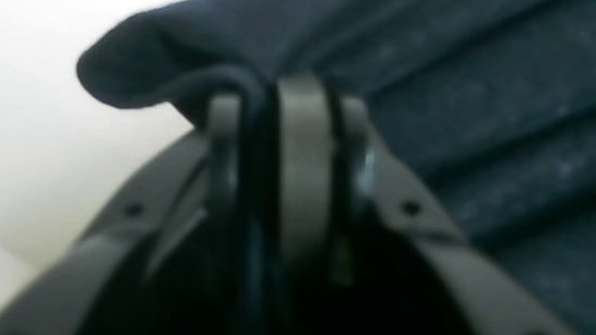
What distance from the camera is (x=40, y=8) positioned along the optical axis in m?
0.545

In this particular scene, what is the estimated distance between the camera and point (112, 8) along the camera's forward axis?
0.556m

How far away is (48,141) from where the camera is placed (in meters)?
0.663

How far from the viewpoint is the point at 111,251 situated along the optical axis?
0.080m

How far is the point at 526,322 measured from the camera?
0.224 feet

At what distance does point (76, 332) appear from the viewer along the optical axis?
0.217 feet

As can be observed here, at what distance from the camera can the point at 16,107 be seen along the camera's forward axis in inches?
24.57

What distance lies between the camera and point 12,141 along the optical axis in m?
0.656
